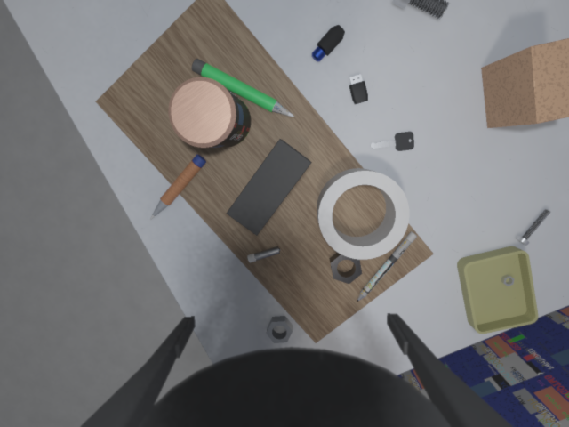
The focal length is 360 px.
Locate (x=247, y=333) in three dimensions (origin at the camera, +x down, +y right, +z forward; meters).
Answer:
(0.173, -0.053, 0.517)

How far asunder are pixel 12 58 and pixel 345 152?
1.338 metres

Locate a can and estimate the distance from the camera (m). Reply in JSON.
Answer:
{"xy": [208, 114], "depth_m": 0.343}

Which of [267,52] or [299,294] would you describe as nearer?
[267,52]

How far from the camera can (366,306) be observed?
0.502 meters

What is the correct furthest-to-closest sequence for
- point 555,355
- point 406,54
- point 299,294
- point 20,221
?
1. point 20,221
2. point 555,355
3. point 299,294
4. point 406,54

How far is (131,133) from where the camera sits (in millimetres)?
470

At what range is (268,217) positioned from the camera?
417mm

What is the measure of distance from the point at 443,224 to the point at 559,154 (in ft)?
0.545

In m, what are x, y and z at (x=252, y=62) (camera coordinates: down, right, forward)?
(-0.189, -0.041, 0.448)

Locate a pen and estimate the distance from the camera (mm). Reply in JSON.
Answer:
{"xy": [387, 265], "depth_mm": 480}

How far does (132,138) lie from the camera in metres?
0.471

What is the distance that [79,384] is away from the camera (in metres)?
1.448

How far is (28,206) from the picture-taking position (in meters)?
1.317

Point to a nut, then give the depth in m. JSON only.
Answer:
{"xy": [348, 274], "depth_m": 0.482}

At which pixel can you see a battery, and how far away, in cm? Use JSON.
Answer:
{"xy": [263, 253], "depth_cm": 48.3}

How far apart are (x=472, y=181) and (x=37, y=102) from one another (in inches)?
54.91

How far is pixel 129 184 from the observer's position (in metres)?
0.483

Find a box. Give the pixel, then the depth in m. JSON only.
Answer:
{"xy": [268, 187], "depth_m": 0.410}

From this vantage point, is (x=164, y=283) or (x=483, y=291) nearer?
(x=483, y=291)

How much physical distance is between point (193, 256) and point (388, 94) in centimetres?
33.5

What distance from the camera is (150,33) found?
44.6 centimetres

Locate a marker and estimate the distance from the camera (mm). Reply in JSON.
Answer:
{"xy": [239, 87], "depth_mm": 438}
